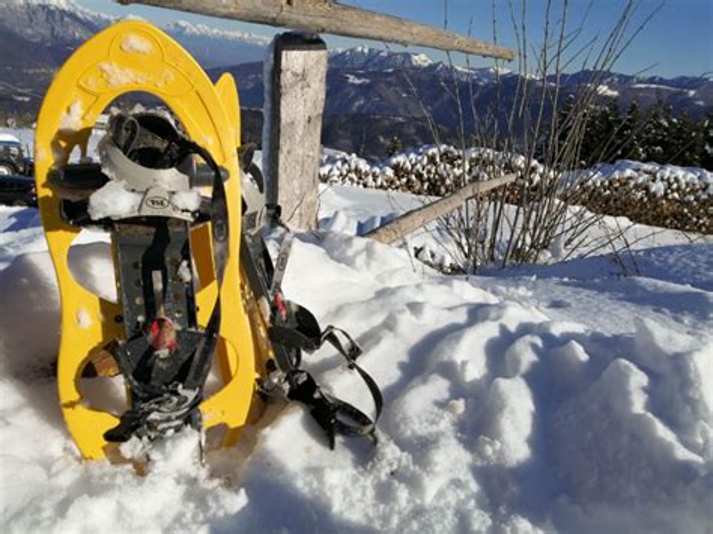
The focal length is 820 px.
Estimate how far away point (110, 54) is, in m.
1.020
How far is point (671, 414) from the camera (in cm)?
105.6
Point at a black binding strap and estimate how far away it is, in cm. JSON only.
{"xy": [188, 393], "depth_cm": 103.0}
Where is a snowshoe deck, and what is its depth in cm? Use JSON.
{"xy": [110, 319], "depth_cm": 105.9}
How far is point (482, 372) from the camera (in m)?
1.178
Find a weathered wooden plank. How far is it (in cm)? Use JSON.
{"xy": [294, 127], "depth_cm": 180.0}
